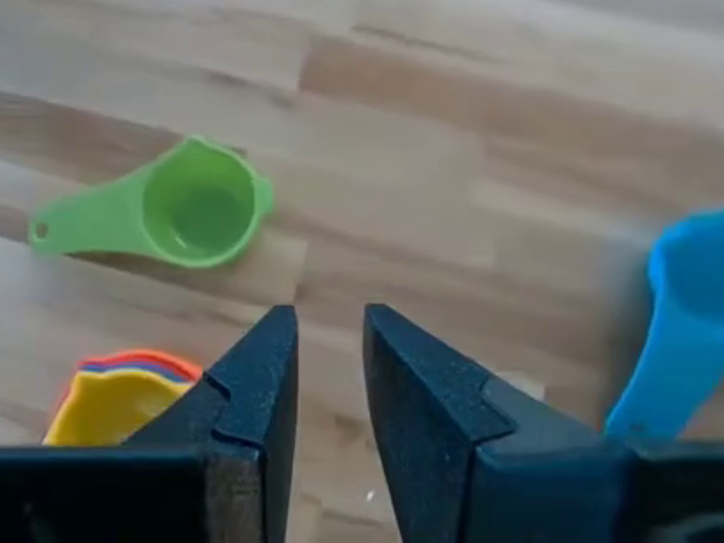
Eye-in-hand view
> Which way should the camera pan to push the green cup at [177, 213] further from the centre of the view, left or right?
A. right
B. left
A.
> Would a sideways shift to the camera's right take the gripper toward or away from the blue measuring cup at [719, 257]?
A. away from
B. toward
B.
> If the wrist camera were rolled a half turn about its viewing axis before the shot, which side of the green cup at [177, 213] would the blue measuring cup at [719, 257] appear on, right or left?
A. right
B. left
B.
